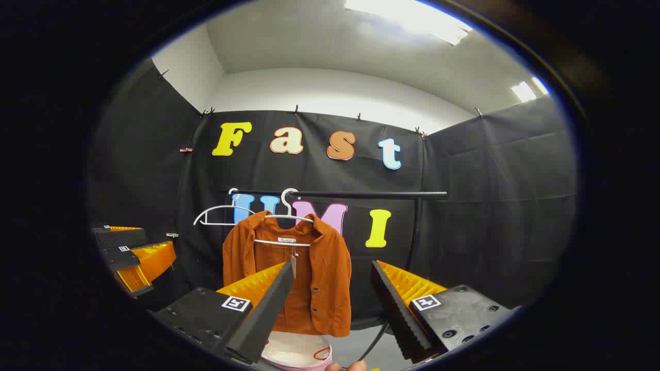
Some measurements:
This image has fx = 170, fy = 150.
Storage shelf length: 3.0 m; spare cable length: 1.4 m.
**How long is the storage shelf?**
The storage shelf is 3.0 m long.

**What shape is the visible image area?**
The visible image area is a rounded oval.

**is the camera less than 20 cm away from the black rail located at (x=361, y=194)
Answer yes or no.**
No.

**i need the depth for the rust-orange corduroy jacket located at (x=309, y=273)
I need it in cm. Reply in plain English.**
Looks like 49.8 cm.

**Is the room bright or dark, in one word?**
Bright

**Give the 3D distance separating the rust-orange corduroy jacket located at (x=309, y=273) and point (x=311, y=184). I need it in cm. Reply in plain English.**
Around 66.5 cm, point to point.

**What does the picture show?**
A fisheye view shows gripper jaws in front of a rust-orange jacket on a hanger, with a black rail and colourful letters on black curtains behind it.

**What depth does the camera see point (x=436, y=150) at (cm)? Reply in plain English.**
It's 121.6 cm away.

